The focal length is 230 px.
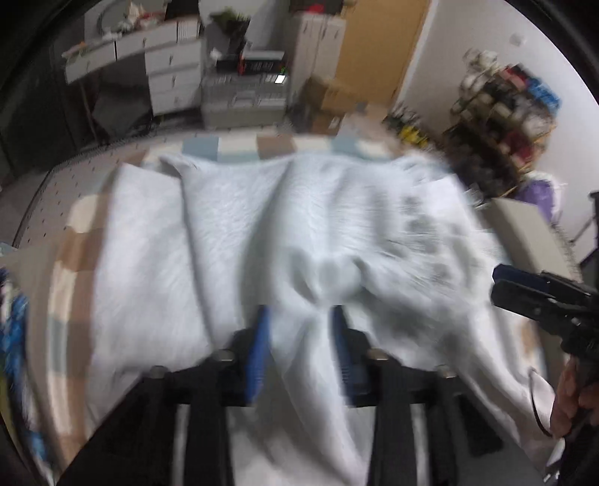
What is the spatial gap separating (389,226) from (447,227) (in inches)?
4.04

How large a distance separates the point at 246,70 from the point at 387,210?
1.120 meters

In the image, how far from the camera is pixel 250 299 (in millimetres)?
177

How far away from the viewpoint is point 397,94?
1.678 m

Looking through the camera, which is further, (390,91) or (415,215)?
(390,91)

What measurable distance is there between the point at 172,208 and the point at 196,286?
0.104m

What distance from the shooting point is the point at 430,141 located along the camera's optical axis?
135.5 cm

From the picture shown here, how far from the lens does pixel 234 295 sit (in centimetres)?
17.7

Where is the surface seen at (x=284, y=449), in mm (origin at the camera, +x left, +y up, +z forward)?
(11, -138, 122)

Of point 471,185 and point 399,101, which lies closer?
point 471,185

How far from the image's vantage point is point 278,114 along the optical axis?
3.606ft

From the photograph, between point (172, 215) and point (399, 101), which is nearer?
point (172, 215)

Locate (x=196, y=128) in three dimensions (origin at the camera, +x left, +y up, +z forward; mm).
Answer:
(591, 733, 1078)

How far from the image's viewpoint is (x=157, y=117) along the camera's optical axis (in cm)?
104.0

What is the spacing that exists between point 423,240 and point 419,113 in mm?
2049

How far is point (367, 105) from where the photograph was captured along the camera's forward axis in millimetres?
1665

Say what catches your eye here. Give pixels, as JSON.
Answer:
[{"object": "white garment", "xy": [262, 232]}, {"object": "surface stand white drawers", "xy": [172, 75]}]

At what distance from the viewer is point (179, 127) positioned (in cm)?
107.6
